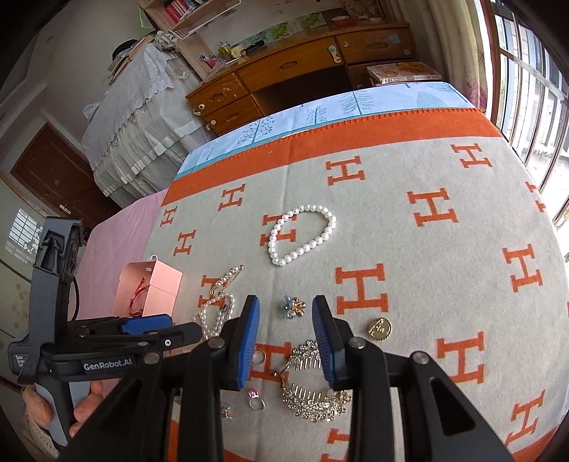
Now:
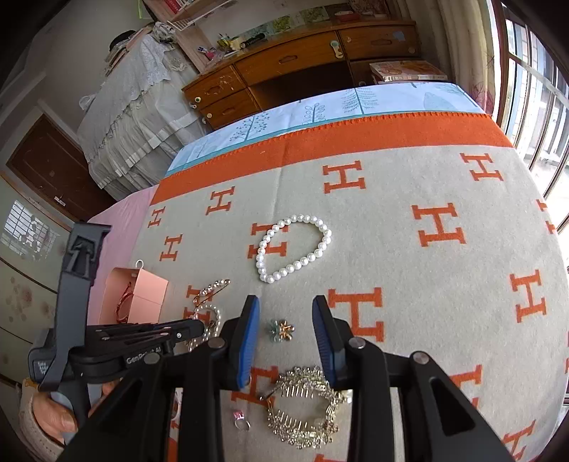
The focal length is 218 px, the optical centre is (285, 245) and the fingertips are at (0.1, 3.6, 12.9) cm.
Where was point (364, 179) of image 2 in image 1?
[364, 171]
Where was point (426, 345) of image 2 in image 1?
[428, 313]
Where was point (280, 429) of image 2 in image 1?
[295, 403]
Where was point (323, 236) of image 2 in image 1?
[328, 221]
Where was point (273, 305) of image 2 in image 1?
[285, 285]
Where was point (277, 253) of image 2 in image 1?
[287, 239]
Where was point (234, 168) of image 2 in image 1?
[243, 168]
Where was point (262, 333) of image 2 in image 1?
[275, 312]
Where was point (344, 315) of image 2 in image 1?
[350, 290]
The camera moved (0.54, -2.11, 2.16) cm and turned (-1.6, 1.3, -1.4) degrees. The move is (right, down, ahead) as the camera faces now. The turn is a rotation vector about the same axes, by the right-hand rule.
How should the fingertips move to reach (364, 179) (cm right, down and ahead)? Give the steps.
Match in image 1: (364, 171)
Lens distortion: too large to triangulate
Estimated depth: about 21.7 cm
Right of the camera: about 8.6 cm
Down from the camera: about -7.1 cm
From the fingertips = (right, down, depth) - fingertips = (8.6, -7.1, 21.7) - (0.1, 3.6, 12.9) = (8.5, -10.7, 8.8) cm
Between the fingers? no
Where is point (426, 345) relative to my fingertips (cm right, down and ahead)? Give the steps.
Match in image 1: (428, 313)
Lens distortion: too large to triangulate
Estimated depth: about 12.8 cm
Right of the camera: about 10.9 cm
Down from the camera: about 7.7 cm
From the fingertips = (right, down, depth) - fingertips = (10.9, 7.7, 12.8) - (0.1, 3.6, 12.9) = (10.8, 4.1, -0.1) cm
Between the fingers? no
